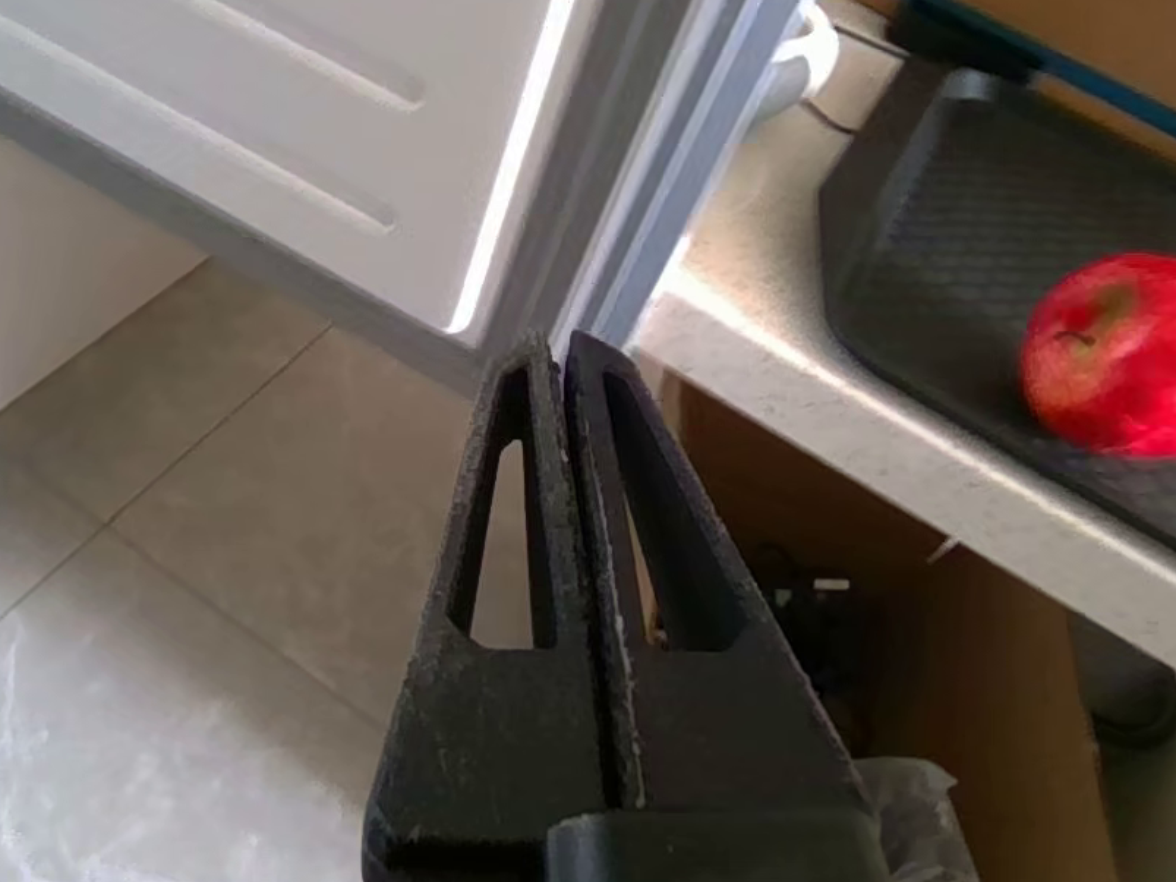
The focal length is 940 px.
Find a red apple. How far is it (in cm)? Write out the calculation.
Position in the image: (1151, 352)
Opposite edges: (1151, 254), (1151, 457)
Size in pixels = 457 − 254 = 203 px
True size ≈ 7.6 cm
Depth = focal length × true size / size in pixels = 940 × 7.6 / 203 = 35.2 cm
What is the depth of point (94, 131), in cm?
37.1
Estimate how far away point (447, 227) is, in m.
0.32
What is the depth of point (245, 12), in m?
0.30
